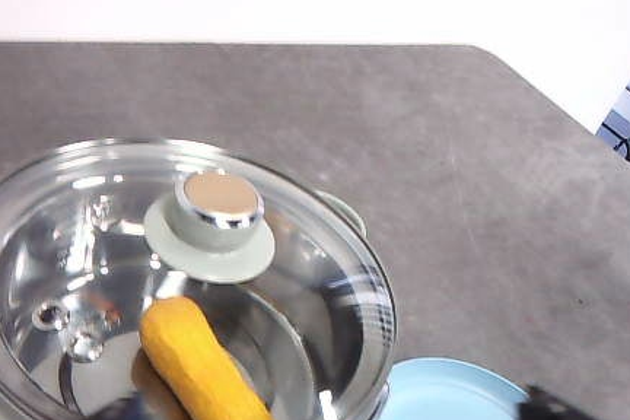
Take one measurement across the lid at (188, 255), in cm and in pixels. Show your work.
Physical size: about 17.0 cm
Opposite edges: (144, 394), (222, 151)
Size in pixels = sqrt((222 - 144)^2 + (394 - 151)^2) = 255 px
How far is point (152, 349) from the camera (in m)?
0.399
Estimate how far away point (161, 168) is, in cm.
43.2
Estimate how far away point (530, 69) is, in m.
1.346
